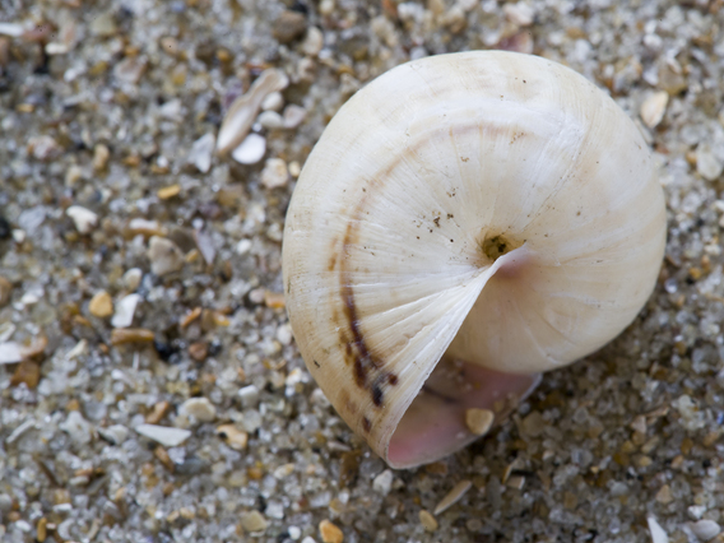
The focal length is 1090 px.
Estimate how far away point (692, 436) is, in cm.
5.1
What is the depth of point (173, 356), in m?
0.054
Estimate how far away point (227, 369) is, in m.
0.053
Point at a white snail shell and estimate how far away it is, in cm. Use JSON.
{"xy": [467, 242], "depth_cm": 4.4}
